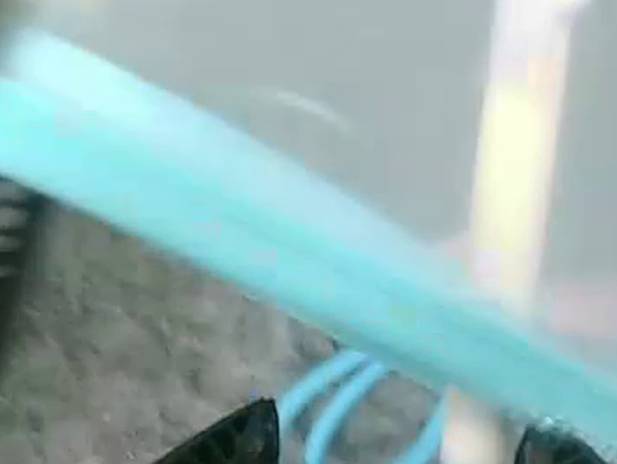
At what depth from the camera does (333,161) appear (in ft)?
0.59

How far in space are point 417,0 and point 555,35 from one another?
0.103 feet

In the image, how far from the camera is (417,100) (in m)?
0.18

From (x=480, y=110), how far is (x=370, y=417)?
9.0cm

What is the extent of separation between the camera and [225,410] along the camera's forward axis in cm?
21.6

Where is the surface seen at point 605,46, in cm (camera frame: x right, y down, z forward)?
(6.7, -4.1, 17.8)

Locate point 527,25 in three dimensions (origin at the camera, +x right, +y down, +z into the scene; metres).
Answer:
(0.048, -0.045, 0.175)

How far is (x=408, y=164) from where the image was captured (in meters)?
0.18

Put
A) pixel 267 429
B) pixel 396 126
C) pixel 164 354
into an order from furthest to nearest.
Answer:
1. pixel 164 354
2. pixel 396 126
3. pixel 267 429

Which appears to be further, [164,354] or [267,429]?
[164,354]

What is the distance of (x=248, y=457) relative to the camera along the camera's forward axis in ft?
0.34

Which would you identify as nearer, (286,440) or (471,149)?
(471,149)

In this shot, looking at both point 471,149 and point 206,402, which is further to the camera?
point 206,402

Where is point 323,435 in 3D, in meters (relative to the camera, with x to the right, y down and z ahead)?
(0.004, 0.057, 0.217)

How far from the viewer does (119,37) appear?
0.18 meters

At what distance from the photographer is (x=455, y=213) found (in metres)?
0.19

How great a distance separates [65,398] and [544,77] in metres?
0.15

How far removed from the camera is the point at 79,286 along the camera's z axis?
0.21m

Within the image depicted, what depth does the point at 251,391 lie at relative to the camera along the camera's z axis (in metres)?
0.21

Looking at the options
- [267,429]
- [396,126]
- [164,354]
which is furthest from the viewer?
[164,354]

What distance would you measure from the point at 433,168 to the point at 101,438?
121 millimetres

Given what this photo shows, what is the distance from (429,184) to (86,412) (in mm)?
115
